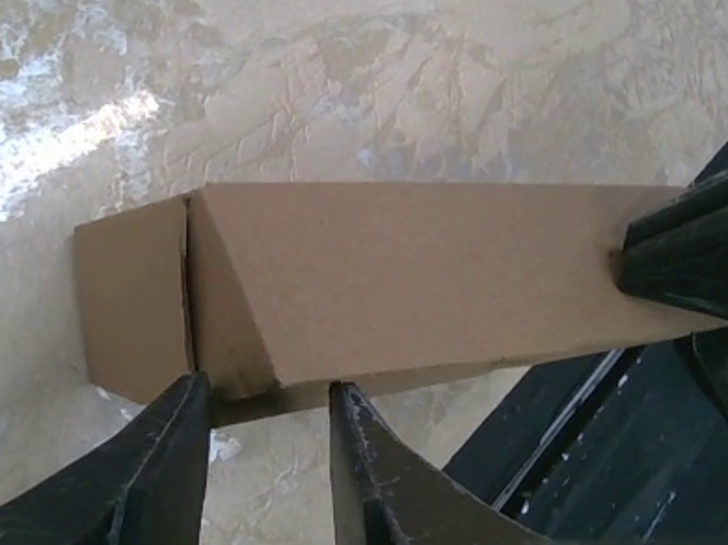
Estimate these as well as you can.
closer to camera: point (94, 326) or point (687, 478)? Point (94, 326)
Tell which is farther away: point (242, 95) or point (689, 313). Point (242, 95)
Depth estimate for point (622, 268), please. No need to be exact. 8 inches
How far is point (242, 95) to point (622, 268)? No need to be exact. 6 inches
